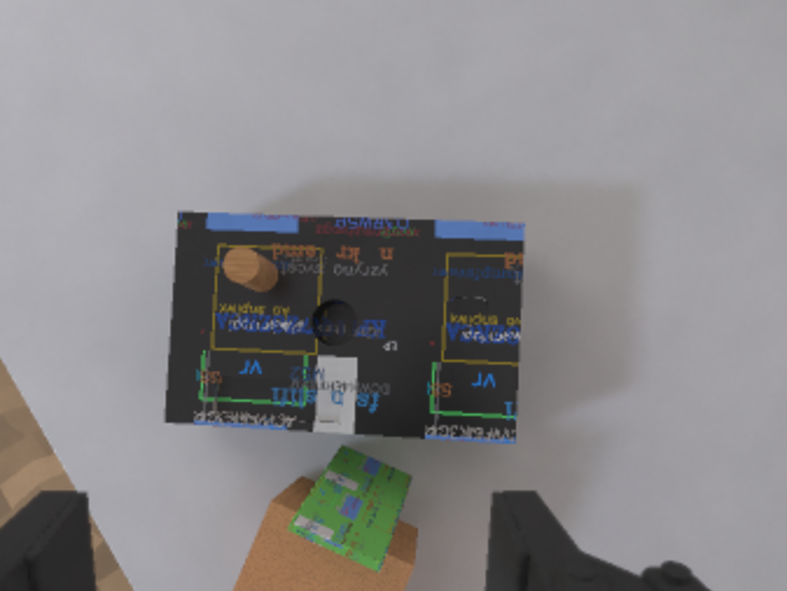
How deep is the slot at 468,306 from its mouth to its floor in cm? 0.4
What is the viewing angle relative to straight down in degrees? 7
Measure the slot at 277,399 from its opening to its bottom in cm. 0.5
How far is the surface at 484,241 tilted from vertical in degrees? 90
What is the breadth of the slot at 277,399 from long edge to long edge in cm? 2.1
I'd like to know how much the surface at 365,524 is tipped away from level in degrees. 74
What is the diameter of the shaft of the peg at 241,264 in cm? 1.7
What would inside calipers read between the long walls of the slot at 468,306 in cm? 0.9
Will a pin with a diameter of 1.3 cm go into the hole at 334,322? yes
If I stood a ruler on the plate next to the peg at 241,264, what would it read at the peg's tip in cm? 3.9
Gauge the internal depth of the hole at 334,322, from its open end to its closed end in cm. 2.3
